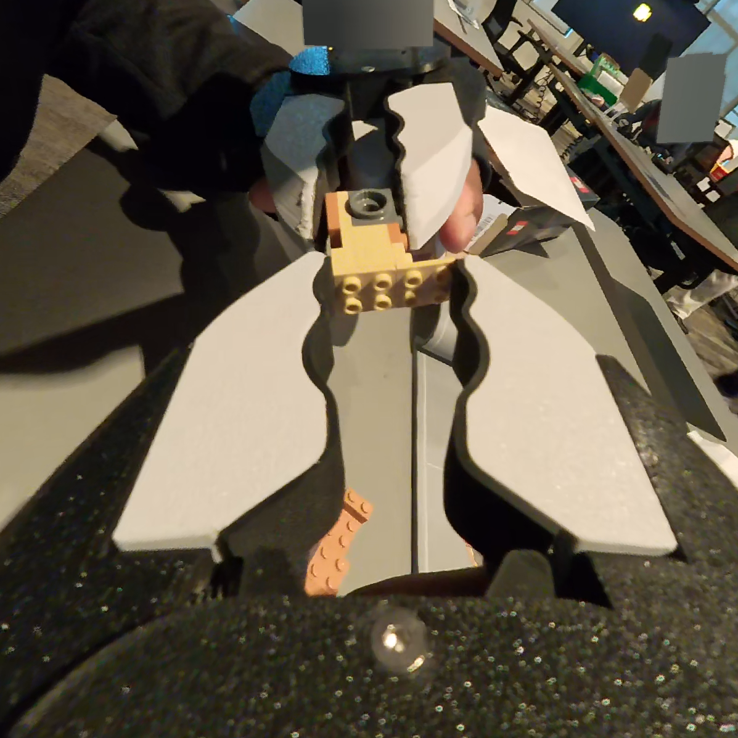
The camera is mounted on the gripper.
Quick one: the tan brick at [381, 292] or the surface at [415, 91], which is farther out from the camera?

the surface at [415, 91]

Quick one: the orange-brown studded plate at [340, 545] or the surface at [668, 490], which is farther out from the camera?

the orange-brown studded plate at [340, 545]

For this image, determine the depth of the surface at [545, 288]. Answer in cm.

Depth: 55.5 cm.

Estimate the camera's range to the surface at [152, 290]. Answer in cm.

Close to 27.0 cm.

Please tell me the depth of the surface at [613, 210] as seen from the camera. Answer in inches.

Somewhere near 125.9 in.

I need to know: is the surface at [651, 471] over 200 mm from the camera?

No.

